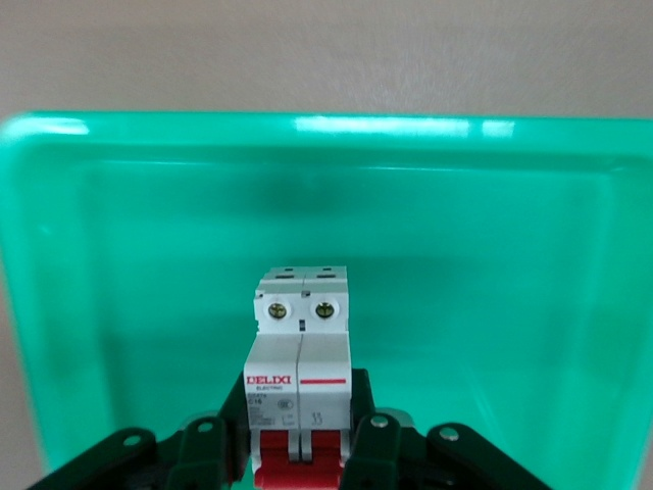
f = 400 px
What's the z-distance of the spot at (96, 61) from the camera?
Around 202 millimeters

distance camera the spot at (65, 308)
Around 222 millimeters

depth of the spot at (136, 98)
Around 206 millimeters

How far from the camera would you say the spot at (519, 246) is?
Around 213 millimeters

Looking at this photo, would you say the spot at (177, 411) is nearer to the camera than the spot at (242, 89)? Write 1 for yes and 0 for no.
0

